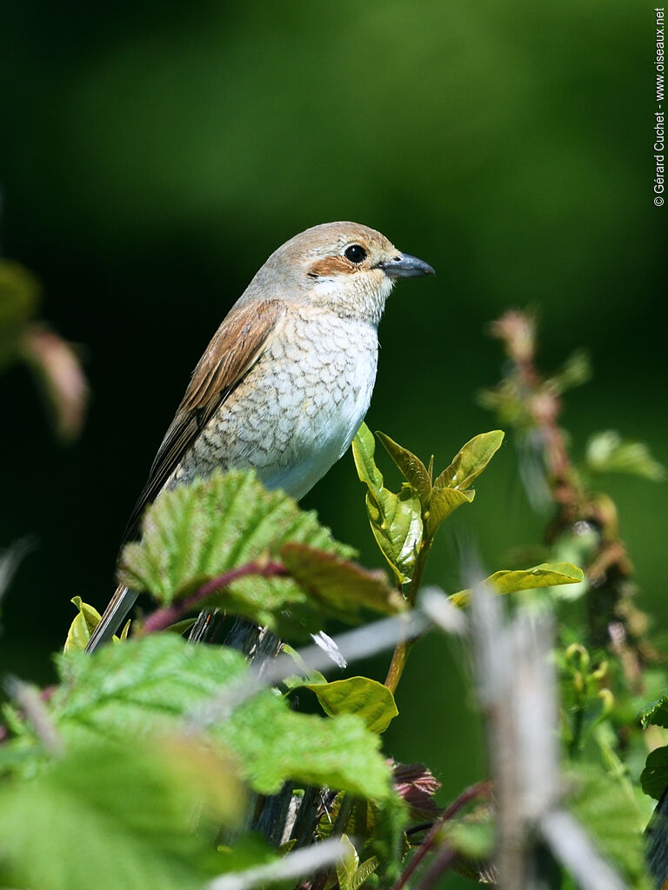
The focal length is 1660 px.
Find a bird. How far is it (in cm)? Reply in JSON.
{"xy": [283, 375], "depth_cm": 49.2}
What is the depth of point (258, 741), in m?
0.250
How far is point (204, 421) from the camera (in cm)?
51.0
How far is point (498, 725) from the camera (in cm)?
23.7
